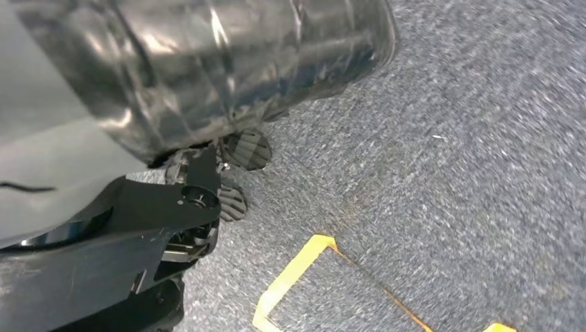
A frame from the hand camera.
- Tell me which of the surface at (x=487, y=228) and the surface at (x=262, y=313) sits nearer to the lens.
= surface at (x=487, y=228)
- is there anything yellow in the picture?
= yes, there is
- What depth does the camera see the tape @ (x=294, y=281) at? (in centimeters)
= 24.6
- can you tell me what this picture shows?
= a close-up of black robot gripper parts and a shiny black wrapped shape over a grey speckled floor with some yellow strips on it.
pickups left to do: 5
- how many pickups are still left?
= there are 5 pickups left.
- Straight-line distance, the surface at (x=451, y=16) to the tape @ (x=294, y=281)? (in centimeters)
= 22.0
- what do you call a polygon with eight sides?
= a polygon with eight sides is called an octagon.
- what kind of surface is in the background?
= it looks like a grey, speckled carpet.
